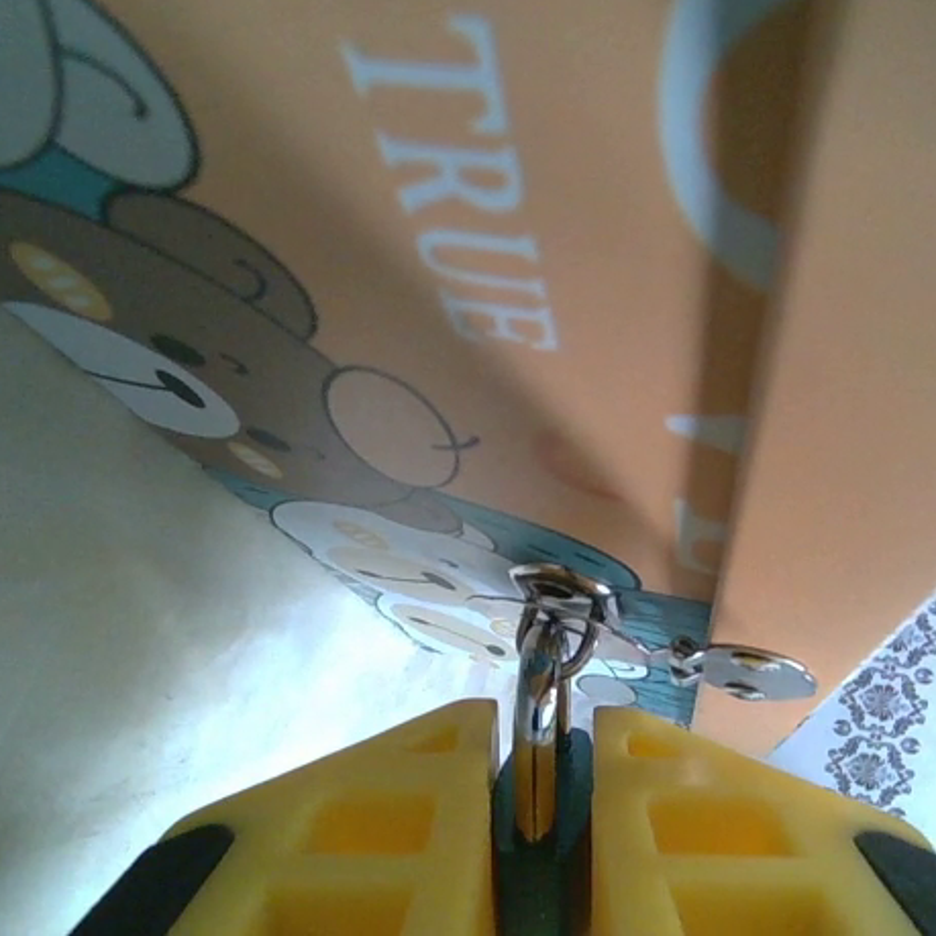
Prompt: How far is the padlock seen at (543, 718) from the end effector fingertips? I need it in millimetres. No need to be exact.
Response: 16mm.

